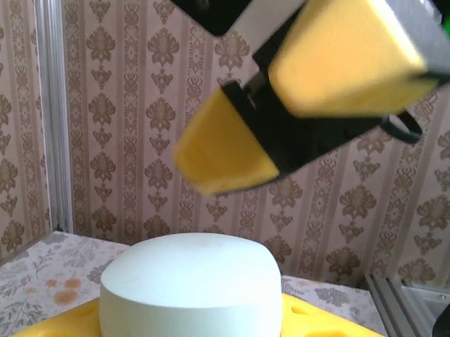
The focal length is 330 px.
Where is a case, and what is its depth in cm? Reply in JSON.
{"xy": [190, 316], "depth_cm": 5.4}
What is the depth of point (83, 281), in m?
0.618
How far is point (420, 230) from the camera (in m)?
0.641
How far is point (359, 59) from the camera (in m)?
0.091
